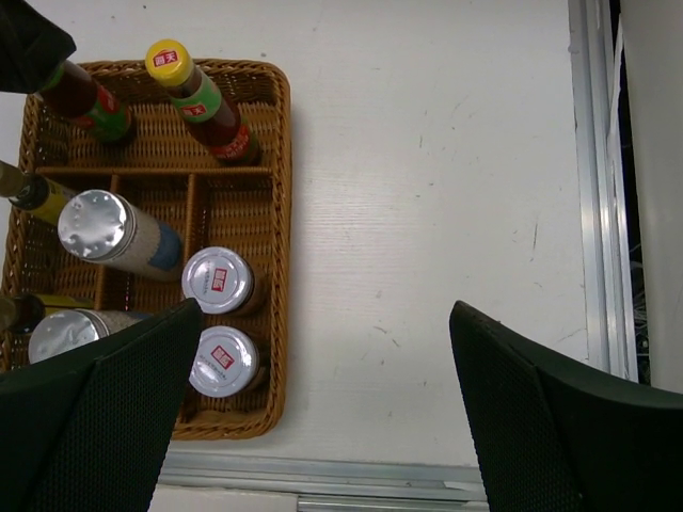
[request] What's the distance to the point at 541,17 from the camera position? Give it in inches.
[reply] The z-distance from the camera to the point at 541,17 is 20.8 inches.
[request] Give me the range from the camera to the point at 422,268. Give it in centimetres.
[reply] The point at 422,268 has a depth from the camera of 47.9 centimetres.
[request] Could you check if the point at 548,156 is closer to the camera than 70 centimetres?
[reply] Yes.
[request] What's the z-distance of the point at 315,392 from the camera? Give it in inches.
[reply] From the lens, the point at 315,392 is about 18.1 inches away.
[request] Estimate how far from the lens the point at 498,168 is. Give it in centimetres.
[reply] The point at 498,168 appears at a camera distance of 49.7 centimetres.
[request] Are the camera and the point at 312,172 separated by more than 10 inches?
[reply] Yes.
